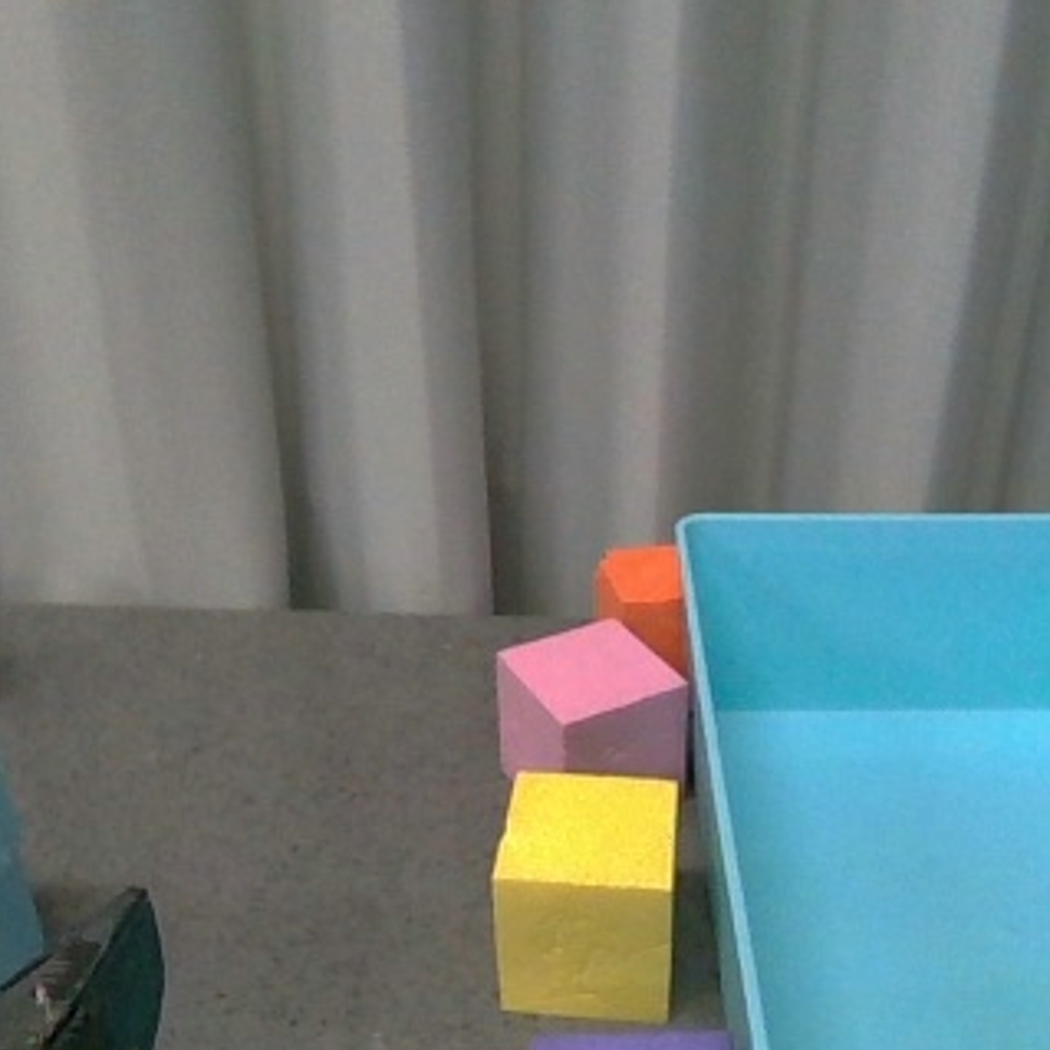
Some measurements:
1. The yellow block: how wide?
2.3 in
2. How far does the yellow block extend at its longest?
3.3 in
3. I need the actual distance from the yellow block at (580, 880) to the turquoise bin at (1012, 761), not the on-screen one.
10.1 in
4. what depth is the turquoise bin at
23.3 in
